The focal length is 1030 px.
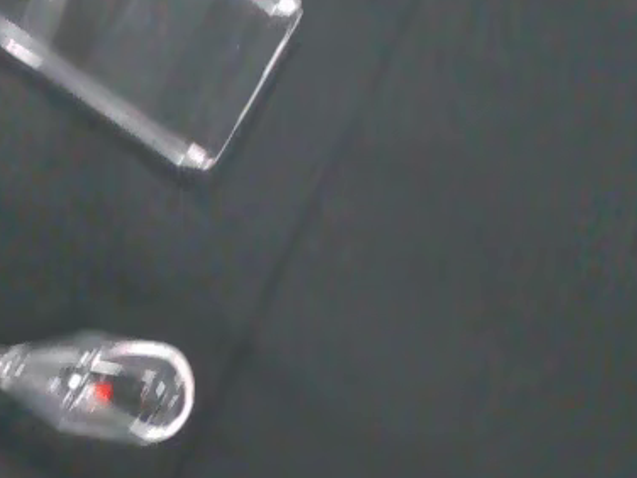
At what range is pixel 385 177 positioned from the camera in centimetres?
48.2

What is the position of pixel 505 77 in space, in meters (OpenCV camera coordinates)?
(0.093, -0.081, 0.530)

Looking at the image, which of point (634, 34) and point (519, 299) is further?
point (634, 34)

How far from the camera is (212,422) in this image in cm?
41.1

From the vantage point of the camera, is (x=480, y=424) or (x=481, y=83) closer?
(x=480, y=424)

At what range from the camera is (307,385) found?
43.4 centimetres

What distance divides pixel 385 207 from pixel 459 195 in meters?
0.042

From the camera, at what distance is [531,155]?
524 millimetres

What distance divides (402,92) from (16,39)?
18.2 centimetres

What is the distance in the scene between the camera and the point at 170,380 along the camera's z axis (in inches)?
15.57

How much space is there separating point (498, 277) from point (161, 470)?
0.189m

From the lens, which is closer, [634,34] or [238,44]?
[238,44]

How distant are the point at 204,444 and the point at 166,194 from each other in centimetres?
10.5

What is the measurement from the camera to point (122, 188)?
16.64 inches

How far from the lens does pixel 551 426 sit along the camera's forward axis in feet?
1.585

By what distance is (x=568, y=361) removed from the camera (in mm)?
498

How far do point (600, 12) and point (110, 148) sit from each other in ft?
0.951

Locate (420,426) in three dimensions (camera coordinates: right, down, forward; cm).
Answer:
(4.5, 8.2, 45.3)

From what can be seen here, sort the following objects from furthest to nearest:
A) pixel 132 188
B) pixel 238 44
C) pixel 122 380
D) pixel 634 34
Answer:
pixel 634 34 > pixel 238 44 > pixel 132 188 > pixel 122 380

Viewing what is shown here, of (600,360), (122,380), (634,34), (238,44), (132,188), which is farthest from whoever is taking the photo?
(634,34)

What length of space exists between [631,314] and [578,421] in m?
0.066

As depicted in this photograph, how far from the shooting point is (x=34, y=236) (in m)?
0.401

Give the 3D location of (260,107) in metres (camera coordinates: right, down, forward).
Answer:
(-0.026, -0.059, 0.462)
